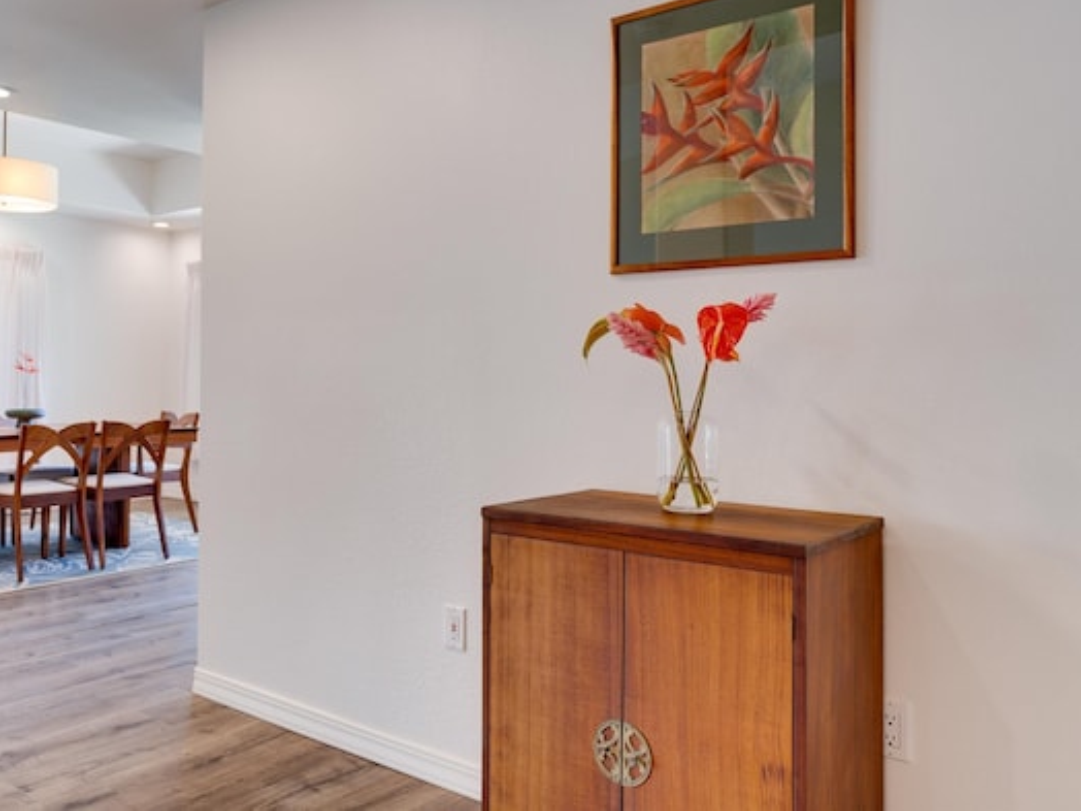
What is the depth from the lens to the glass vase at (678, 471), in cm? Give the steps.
Edge pixels: (701, 424), (703, 514)
Actual size across the line of sight ~ 18.6 cm
Apparent size = sqrt((703 - 701)**2 + (514 - 424)**2) = 90 px
Focal length ~ 890 px
Depth = focal length * actual size / apparent size = 890 * 18.6 / 90 = 183.9 cm
